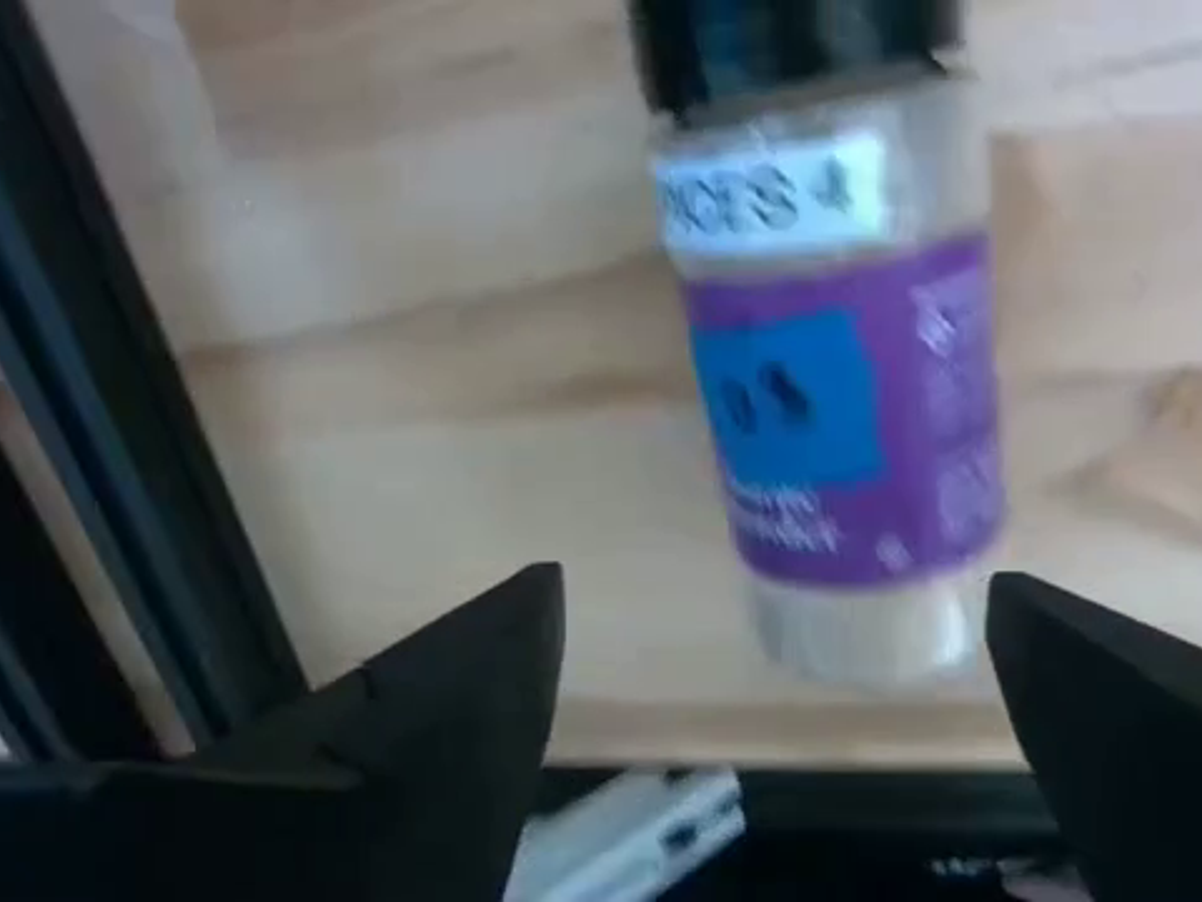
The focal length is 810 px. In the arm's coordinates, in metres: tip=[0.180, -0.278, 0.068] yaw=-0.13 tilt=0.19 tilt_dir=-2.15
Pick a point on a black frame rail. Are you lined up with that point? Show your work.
Black frame rail: pixel (141, 502)
Spot straight below the gripper: (779, 543)
Gap right in the picture ≈ -0.134 m
Gap up in the picture ≈ -0.022 m, after correcting for the viewing angle (in raw pixels, the point is above the landing spot)
Picture right, in the arm's axes = (cos(yaw), sin(yaw)) = (cos(-0.13), sin(-0.13)) = (0.992, -0.130)
Picture up, in the arm's axes = (-sin(yaw), cos(yaw)) = (0.130, 0.992)
Move = gap right * picture right + gap up * picture up = -0.134 * (0.992, -0.130) + (-0.022) * (0.130, 0.992) = (-0.136, -0.004) m
Target = tip + move = (0.180, -0.278) + (-0.136, -0.004) = (0.044, -0.282) m
Distance to move = sqrt((-0.136)^2 + (-0.004)^2) = 0.136 m
Lined up (within 0.02 m)? 0.136 >= 0.02, so no
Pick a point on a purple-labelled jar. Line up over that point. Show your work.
Purple-labelled jar: pixel (835, 414)
Spot straight below the gripper: (779, 543)
Gap right in the picture ≈ 0.006 m
Gap up in the picture ≈ 0.022 m
Picture right, in the arm's axes = (cos(yaw), sin(yaw)) = (cos(-0.13), sin(-0.13)) = (0.992, -0.130)
Picture up, in the arm's axes = (-sin(yaw), cos(yaw)) = (0.130, 0.992)
Move = gap right * picture right + gap up * picture up = 0.006 * (0.992, -0.130) + 0.022 * (0.130, 0.992) = (0.009, 0.021) m
Target = tip + move = (0.180, -0.278) + (0.009, 0.021) = (0.189, -0.257) m
Distance to move = sqrt(0.009^2 + 0.021^2) = 0.023 m
Lined up before moving (within 0.02 m)? 0.023 >= 0.02, so no
